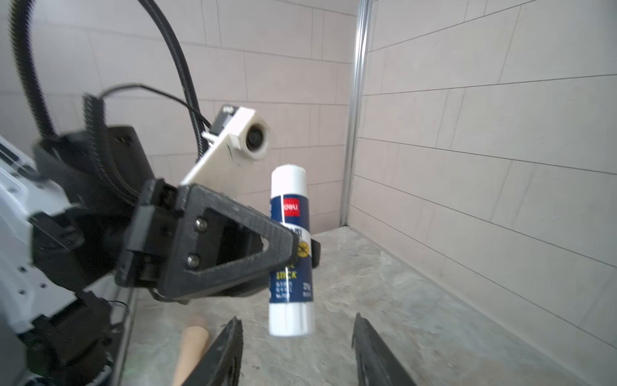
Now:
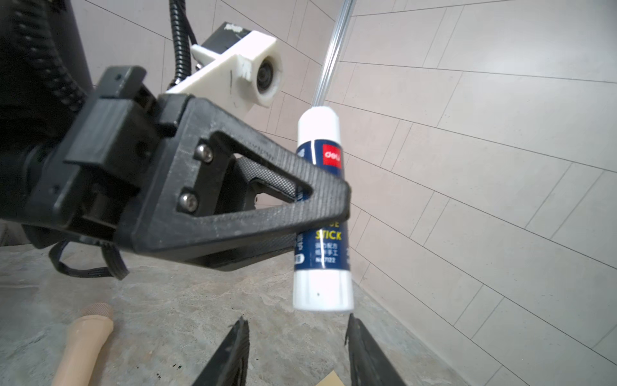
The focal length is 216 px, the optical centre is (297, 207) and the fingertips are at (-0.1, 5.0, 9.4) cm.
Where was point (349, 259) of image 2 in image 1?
[307, 291]
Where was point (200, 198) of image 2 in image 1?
[201, 256]
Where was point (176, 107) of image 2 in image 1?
[183, 197]
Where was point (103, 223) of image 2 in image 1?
[151, 280]
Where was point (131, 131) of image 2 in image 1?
[156, 223]
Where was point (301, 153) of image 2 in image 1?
[270, 207]
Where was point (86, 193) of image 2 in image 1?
[141, 264]
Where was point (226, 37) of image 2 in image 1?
[225, 117]
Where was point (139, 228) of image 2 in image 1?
[167, 283]
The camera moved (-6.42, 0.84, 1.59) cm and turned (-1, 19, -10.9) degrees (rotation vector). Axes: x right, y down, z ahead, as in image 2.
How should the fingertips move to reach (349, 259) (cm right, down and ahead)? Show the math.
In image 1: (307, 291)
Lens distortion: small
Corrected for the turn = (307, 291) rotated by (1, -19, 10.9) degrees = (217, 284)
Parallax in x = 217 - 349 = -132 px
Pixels from centre = 217 - 297 = -80 px
Depth = (focal length · move right - pixels from centre · move ahead) / parallax = (216 · (-6.42) - (-80) · 1.59) / (-132) = (-1386.72 - (-127.2)) / (-132) = -1259.52 / (-132) = 9.5 cm
Right of the camera ≈ 2.3 cm
Down from the camera ≈ 2.1 cm
From the fingertips = (right, down, depth) - fingertips = (2.3, 2.1, 9.5) - (-0.1, 5.0, 9.4) = (2.4, -2.9, 0.1) cm
Between the fingers? no
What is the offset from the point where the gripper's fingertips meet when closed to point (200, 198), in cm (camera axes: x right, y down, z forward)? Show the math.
In image 1: (201, 256)
Lens distortion: small
Corrected for the turn = (201, 256) rotated by (1, -19, 10.9) degrees = (87, 232)
Parallax in x = 87 - 200 = -113 px
Pixels from centre = 87 - 297 = -210 px
Depth = (focal length · move right - pixels from centre · move ahead) / parallax = (216 · (-6.42) - (-210) · 1.59) / (-113) = (-1386.72 - (-333.9)) / (-113) = -1052.82 / (-113) = 9.3 cm
Right of the camera = (x - centre x) · depth / focal length = (200 - 297) · 9.3 / 216 = -4.2 cm
Down from the camera = (y - centre y) · depth / focal length = (198 - 207) · 9.3 / 216 = -0.4 cm
From the fingertips = (right, down, depth) - fingertips = (-4.2, -0.4, 9.3) - (-0.1, 5.0, 9.4) = (-4.1, -5.4, -0.1) cm
Between the fingers? no
